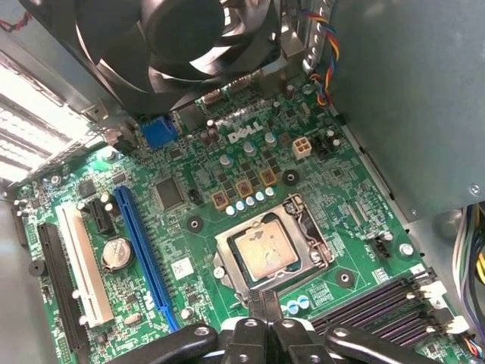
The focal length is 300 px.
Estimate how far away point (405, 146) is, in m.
0.170
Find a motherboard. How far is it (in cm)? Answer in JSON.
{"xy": [152, 240], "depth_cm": 21.2}
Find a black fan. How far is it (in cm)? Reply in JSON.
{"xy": [161, 53], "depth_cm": 13.7}
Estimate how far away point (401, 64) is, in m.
0.142
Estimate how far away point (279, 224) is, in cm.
20.0
